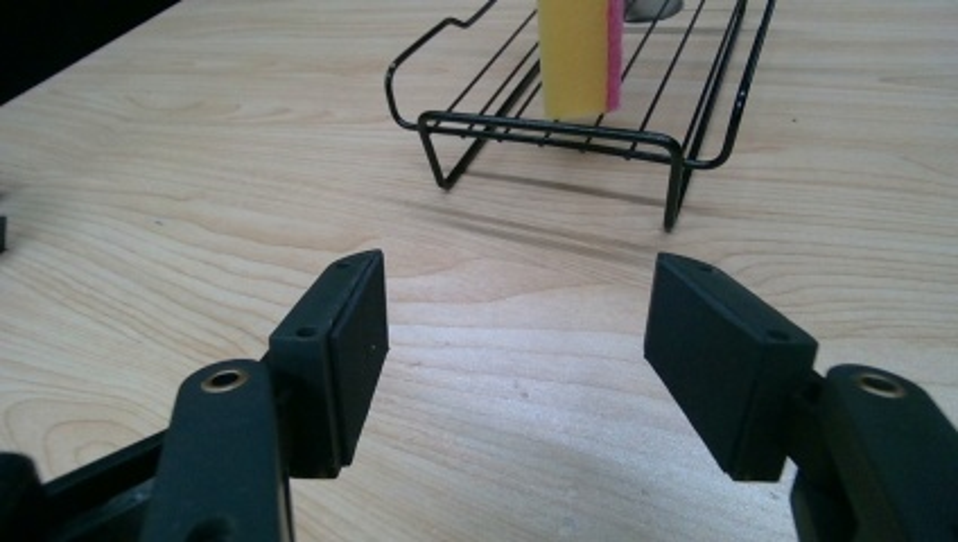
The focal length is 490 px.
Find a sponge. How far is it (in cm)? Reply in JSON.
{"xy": [579, 23], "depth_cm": 17.2}
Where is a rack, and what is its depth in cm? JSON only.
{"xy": [624, 134], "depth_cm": 17.1}
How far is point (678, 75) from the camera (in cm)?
27.3
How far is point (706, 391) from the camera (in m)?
0.081
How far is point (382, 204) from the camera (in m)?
0.248
